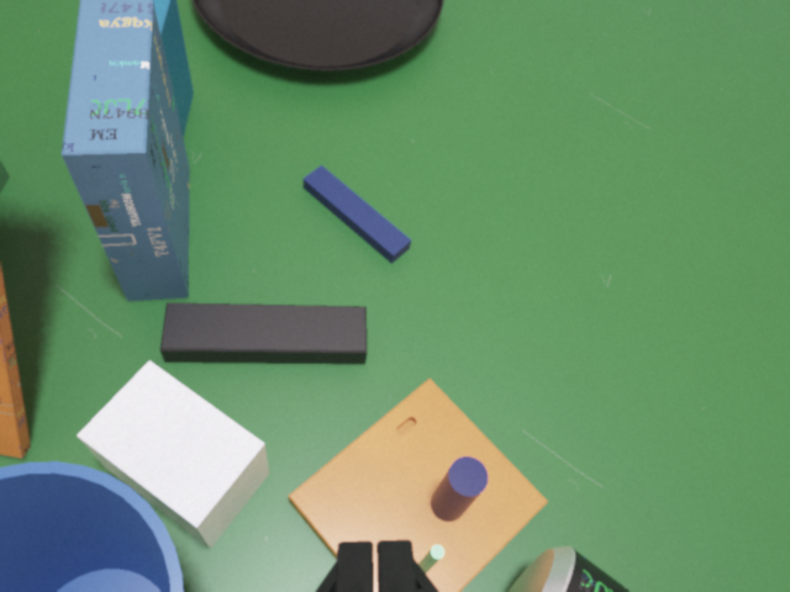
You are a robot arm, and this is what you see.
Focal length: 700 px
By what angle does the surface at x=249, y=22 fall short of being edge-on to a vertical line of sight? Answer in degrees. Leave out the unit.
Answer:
90
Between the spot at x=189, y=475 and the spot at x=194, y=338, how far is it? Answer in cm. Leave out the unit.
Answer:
6.9
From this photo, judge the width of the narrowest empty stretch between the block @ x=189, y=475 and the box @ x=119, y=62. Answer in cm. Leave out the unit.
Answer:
4.7
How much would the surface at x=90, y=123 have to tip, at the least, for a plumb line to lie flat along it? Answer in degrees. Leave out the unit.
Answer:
90
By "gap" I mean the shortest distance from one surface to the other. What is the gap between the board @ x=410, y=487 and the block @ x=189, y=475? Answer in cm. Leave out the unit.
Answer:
1.3
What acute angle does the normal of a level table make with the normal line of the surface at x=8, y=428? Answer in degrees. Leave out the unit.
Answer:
63
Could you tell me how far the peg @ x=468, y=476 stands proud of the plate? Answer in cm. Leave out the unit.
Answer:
4.0
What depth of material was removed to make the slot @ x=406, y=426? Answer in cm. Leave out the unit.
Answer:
0.4
